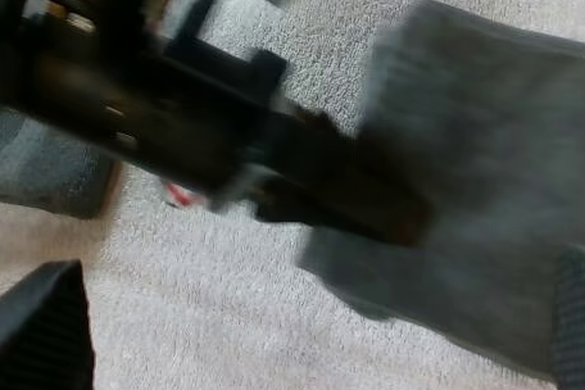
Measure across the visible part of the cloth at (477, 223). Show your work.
Real size: about 16.9 cm
Edges: (439, 332), (544, 35)
Apparent size = sqrt((544 - 439)^2 + (332 - 35)^2) = 315 px
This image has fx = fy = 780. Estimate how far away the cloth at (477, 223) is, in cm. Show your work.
Depth = focal length * real size / apparent size = 780 * 16.9 / 315 = 41.8 cm
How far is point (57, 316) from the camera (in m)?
0.10
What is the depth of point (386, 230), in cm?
37.0
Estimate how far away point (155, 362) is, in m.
0.48
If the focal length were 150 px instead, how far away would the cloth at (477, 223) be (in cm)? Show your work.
Depth = focal length * real size / apparent size = 150 * 16.9 / 315 = 8.0 cm
